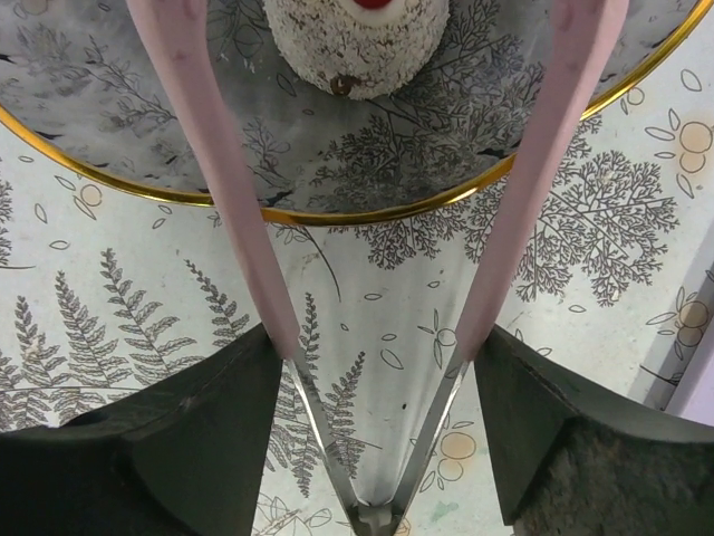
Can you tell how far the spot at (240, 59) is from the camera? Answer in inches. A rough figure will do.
approx. 6 inches
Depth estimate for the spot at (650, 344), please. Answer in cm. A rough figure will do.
approx. 16 centimeters
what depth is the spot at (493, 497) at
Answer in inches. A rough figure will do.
approx. 7 inches
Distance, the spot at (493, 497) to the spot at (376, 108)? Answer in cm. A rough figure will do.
approx. 15 centimeters
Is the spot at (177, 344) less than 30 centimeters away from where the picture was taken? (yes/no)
yes
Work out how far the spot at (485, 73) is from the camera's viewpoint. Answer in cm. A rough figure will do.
approx. 15 centimeters
